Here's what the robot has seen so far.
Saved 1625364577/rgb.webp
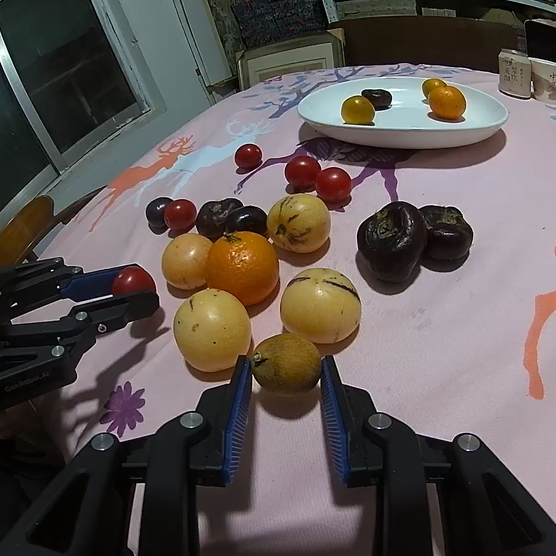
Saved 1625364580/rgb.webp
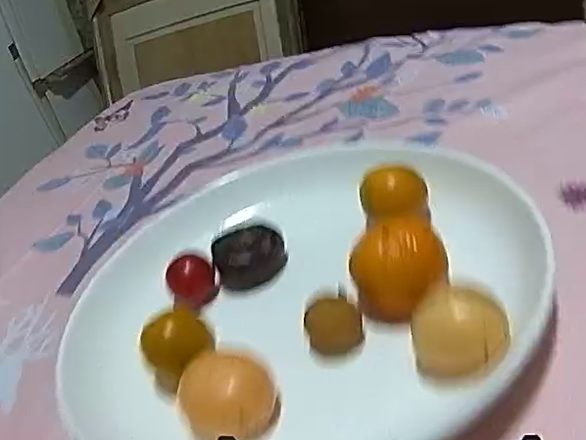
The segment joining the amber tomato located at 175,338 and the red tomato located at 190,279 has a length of 0.061 m.
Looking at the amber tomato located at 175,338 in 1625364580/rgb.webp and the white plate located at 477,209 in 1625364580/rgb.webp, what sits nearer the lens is the amber tomato.
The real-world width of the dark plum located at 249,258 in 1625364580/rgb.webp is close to 0.041 m.
